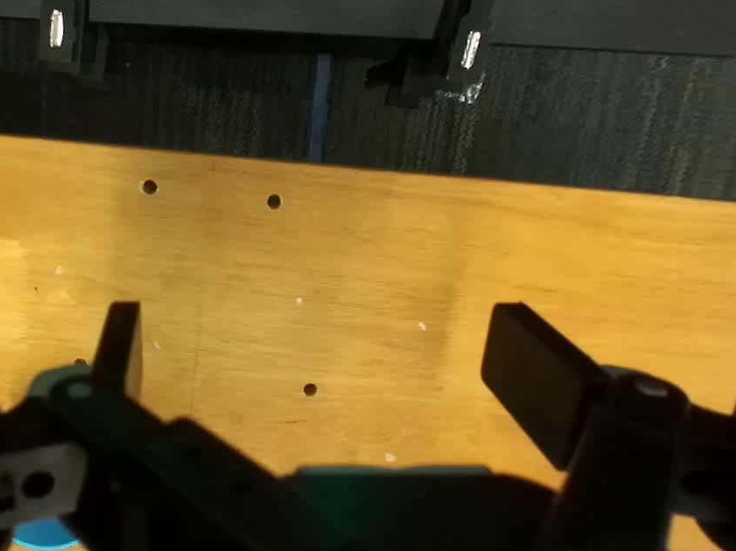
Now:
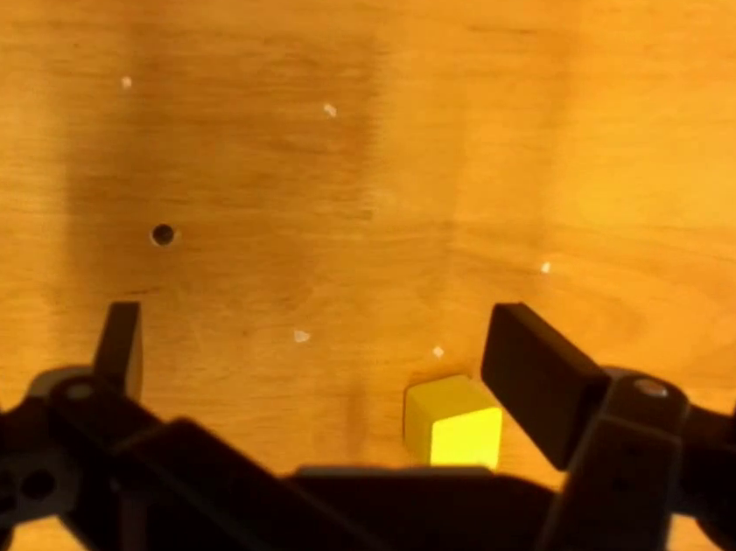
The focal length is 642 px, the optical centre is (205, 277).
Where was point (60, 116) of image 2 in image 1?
[256, 317]
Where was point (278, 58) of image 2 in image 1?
[393, 294]
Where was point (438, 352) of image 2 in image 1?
hidden
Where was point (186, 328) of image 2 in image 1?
[318, 446]
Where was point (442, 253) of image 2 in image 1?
[485, 415]
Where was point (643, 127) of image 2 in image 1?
[621, 351]
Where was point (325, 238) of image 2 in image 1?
[411, 400]
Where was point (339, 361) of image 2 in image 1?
hidden
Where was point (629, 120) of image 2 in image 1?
[612, 346]
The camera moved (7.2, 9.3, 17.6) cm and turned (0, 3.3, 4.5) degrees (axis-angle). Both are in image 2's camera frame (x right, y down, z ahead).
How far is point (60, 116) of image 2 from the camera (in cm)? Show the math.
In image 1: (256, 317)
Lens distortion: small
Without the rotation = (256, 317) rotated by (0, -3.3, -4.5) degrees = (222, 314)
Shift in y = 314 - 116 = 198 px
Pixels from centre = 314 - 277 = 37 px
Depth = (focal length * move down - pixels from centre * move ahead) / shift = (642 * 9.3 - 37 * 17.6) / 198 = (5970.6 - 651.2) / 198 = 5319.4 / 198 = 26.9 cm
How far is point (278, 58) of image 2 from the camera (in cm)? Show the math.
In image 1: (393, 294)
Lens distortion: small
Without the rotation = (393, 294) rotated by (0, -3.3, -4.5) degrees = (354, 281)
Shift in y = 281 - 58 = 223 px
Pixels from centre = 281 - 277 = 4 px
Depth = (focal length * move down - pixels from centre * move ahead) / shift = (642 * 9.3 - 4 * 17.6) / 223 = (5970.6 - 70.4) / 223 = 5900.2 / 223 = 26.5 cm
